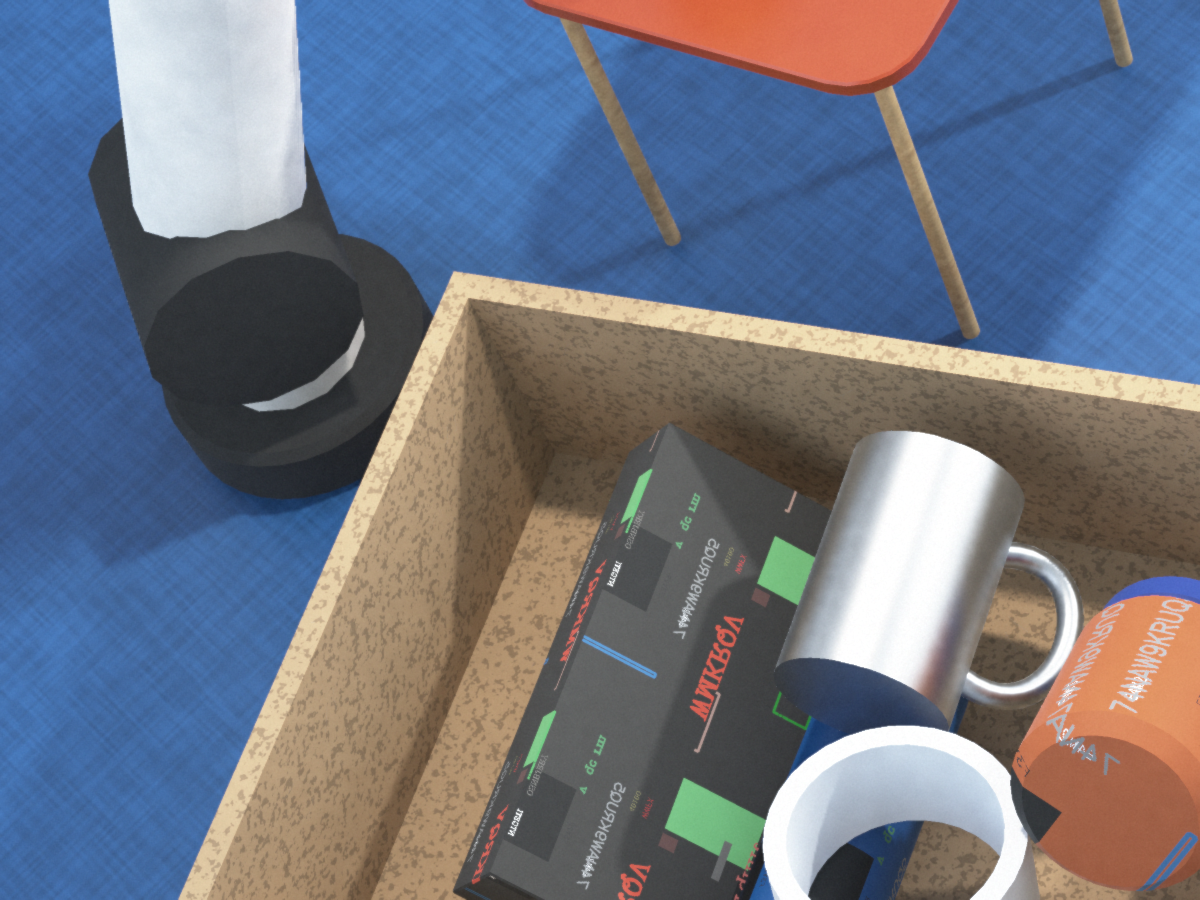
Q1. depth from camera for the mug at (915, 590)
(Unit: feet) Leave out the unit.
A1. 4.2

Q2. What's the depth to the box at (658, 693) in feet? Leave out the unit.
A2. 4.4

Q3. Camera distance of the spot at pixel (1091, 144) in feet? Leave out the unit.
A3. 4.9

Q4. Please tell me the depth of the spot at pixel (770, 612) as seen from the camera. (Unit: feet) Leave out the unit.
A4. 4.5

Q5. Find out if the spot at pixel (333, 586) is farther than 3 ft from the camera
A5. Yes

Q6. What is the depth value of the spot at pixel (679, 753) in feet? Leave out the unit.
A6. 4.4

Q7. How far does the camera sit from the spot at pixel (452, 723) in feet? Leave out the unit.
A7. 4.7

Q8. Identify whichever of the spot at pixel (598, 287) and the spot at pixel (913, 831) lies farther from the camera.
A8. spot at pixel (598, 287)

